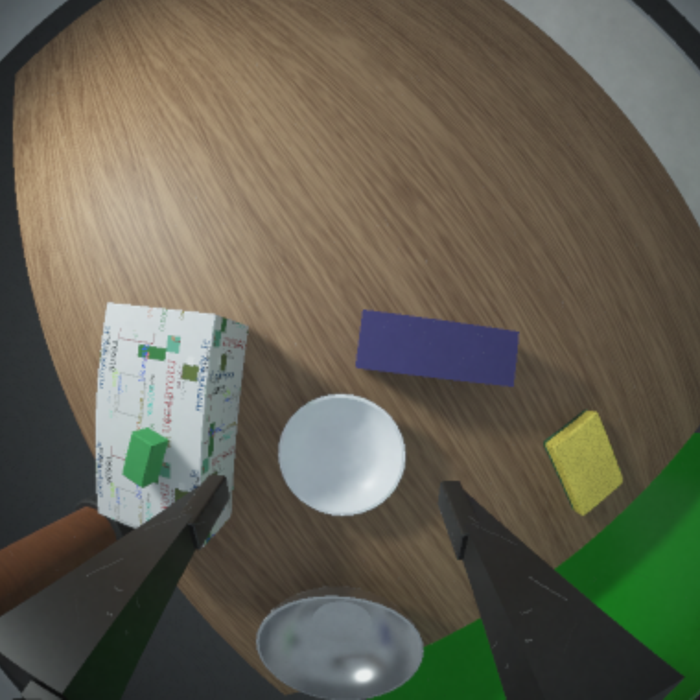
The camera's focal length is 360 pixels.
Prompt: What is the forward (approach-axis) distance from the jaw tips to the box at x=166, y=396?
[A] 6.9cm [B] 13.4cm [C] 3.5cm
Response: B

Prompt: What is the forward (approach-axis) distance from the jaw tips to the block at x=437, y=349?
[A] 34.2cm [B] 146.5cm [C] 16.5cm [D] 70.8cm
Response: C

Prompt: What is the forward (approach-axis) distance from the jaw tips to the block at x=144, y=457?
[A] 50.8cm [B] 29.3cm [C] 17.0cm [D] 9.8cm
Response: D

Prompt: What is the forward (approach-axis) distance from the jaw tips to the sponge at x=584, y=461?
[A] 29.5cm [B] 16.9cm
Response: B

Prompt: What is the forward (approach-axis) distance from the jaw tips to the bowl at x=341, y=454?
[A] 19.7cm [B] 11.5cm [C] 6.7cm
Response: A

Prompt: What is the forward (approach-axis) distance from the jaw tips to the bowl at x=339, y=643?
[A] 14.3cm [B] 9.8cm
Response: A

